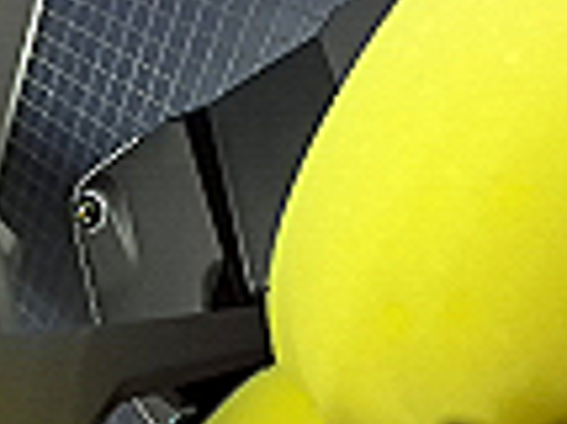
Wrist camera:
| larger camera distance the surface at (135, 66) or the surface at (50, 278) | The surface at (50, 278). |
| the surface at (214, 7) or the surface at (241, 177) farther away | The surface at (214, 7). |
| the surface at (309, 82) or the surface at (193, 60) in front | The surface at (309, 82). |
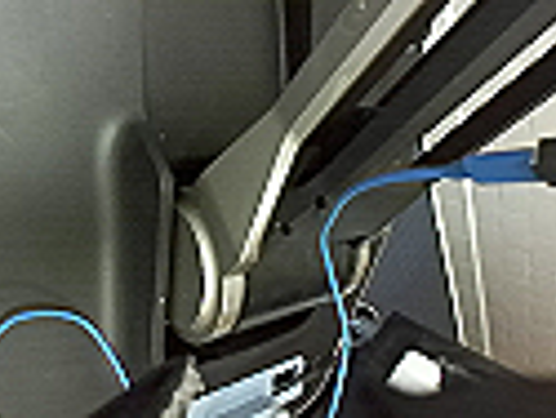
| larger camera distance the surface at (429, 309) or the surface at (251, 60) | The surface at (429, 309). |
| the surface at (482, 255) or the surface at (33, 260) farther away | The surface at (482, 255). |
| the surface at (424, 313) or the surface at (91, 331) in front | The surface at (91, 331). |
